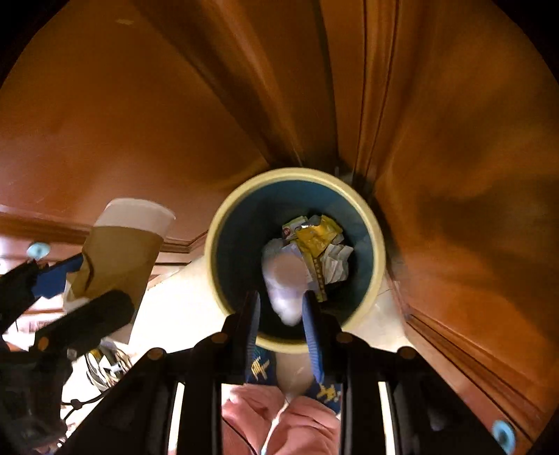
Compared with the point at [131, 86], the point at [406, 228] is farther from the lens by 4.7 inches.
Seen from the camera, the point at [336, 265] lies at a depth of 13.6 inches.
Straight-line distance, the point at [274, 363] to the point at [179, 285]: 13.2 inches.
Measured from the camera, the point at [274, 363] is 18.1 inches away.
